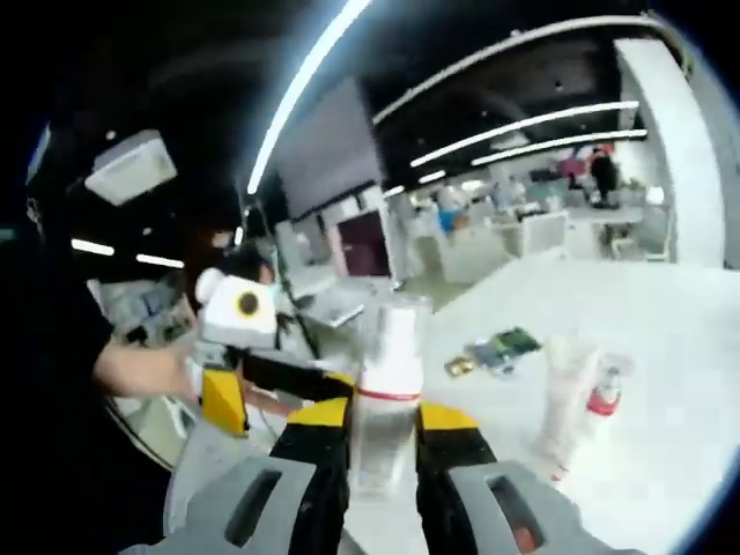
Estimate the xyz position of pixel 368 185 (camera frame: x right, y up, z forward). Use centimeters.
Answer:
(-4.2, 25.9, 57.2)

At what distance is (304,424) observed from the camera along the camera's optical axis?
0.262 feet

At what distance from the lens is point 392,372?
93 mm

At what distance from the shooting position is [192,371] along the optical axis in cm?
12.0

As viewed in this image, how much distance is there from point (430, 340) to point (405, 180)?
5238 mm

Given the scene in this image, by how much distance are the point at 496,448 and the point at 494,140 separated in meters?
5.24

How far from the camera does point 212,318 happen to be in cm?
17.1

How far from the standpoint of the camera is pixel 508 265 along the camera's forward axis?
1061 millimetres

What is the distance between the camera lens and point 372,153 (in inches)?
20.60

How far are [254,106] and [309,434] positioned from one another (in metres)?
2.99

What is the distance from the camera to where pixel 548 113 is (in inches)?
108.53

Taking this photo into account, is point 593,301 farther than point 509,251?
No

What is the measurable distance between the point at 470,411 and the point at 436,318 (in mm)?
412

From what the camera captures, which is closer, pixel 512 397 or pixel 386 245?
pixel 512 397

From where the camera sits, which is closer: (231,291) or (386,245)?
(231,291)

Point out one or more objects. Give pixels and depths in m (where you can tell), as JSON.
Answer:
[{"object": "flat pack", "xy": [500, 345], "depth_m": 0.510}, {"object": "clear pump bottle", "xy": [389, 347]}]

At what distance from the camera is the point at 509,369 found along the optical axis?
1.383 ft

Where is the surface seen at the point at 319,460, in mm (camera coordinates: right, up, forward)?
(-20, -53, 60)
